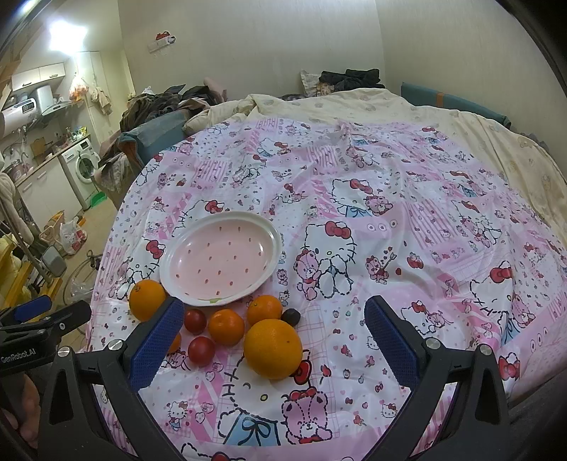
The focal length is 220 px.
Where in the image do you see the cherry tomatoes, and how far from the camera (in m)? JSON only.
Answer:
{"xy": [195, 320], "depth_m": 0.246}

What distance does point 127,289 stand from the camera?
0.29 metres

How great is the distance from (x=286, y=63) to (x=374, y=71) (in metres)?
0.65

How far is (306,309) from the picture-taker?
10.14 inches

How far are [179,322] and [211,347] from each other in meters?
0.15

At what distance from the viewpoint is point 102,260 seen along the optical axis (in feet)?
1.24

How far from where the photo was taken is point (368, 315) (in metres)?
0.10

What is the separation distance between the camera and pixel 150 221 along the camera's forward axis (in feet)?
1.35

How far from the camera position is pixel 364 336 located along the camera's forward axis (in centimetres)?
21.0

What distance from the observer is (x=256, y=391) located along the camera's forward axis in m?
0.18

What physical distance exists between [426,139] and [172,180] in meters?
0.85

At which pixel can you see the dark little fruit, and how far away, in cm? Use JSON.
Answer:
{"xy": [291, 316], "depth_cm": 24.2}

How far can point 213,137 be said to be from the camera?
693 mm

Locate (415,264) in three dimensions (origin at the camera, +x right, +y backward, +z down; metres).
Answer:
(0.206, -0.271, 0.042)

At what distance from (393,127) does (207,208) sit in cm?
79.7

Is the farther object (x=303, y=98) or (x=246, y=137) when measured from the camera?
(x=303, y=98)

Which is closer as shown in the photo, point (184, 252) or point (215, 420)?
point (215, 420)

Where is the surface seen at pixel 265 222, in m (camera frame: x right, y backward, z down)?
(-0.015, -0.368, -0.022)

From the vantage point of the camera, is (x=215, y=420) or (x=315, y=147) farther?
(x=315, y=147)

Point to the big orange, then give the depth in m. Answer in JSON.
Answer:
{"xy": [273, 348], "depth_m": 0.186}
